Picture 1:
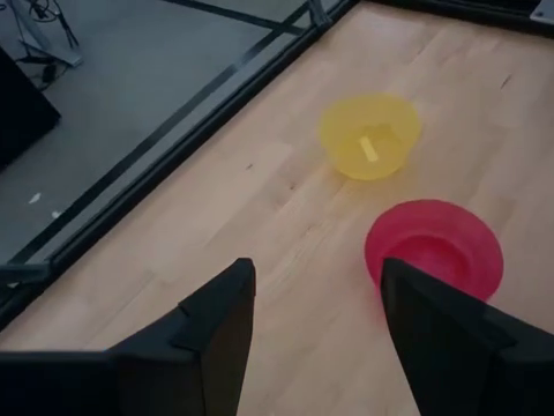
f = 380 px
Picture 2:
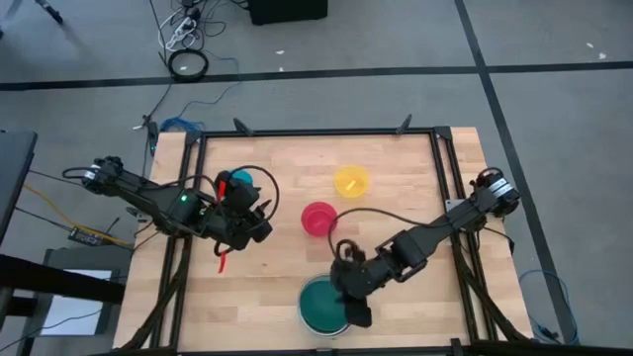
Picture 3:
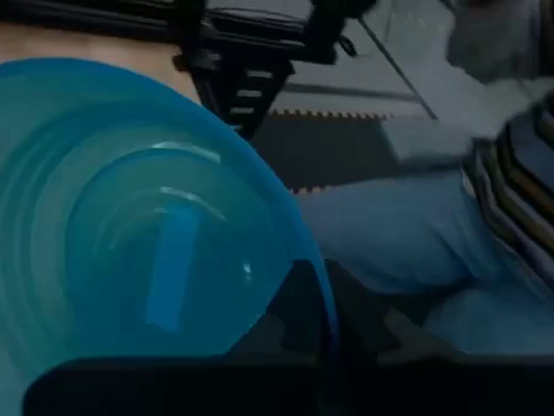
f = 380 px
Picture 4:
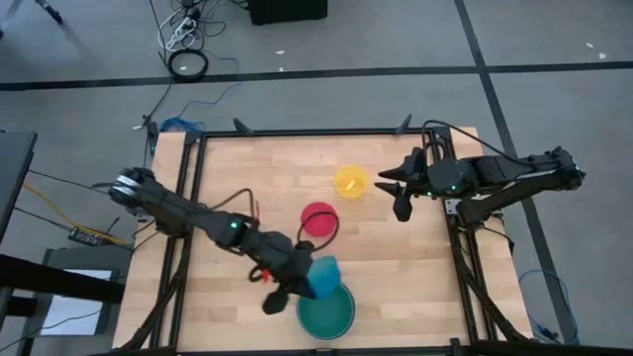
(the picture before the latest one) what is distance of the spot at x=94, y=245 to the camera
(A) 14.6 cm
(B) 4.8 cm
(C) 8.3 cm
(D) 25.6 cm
(A) 14.6 cm
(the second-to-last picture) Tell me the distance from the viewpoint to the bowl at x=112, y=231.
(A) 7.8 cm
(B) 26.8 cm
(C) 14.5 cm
(C) 14.5 cm
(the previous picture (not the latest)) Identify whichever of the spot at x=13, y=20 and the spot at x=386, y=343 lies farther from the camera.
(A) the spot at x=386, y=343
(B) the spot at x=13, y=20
(B) the spot at x=13, y=20
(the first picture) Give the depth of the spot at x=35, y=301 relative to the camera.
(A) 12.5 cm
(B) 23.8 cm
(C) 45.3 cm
(C) 45.3 cm
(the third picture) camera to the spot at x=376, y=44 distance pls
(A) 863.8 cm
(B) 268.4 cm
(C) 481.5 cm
(B) 268.4 cm
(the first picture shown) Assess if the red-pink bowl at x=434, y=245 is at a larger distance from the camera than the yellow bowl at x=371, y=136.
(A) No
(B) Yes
(A) No
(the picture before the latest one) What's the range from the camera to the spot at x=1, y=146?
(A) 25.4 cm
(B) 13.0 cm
(B) 13.0 cm
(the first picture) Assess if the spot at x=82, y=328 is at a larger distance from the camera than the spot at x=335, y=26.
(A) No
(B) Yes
(A) No
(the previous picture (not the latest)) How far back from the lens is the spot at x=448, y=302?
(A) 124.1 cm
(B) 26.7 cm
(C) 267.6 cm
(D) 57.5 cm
(D) 57.5 cm
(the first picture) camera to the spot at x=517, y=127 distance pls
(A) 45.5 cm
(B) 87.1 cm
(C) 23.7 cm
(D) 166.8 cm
(A) 45.5 cm
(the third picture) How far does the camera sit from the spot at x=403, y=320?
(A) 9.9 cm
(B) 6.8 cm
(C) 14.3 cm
(B) 6.8 cm
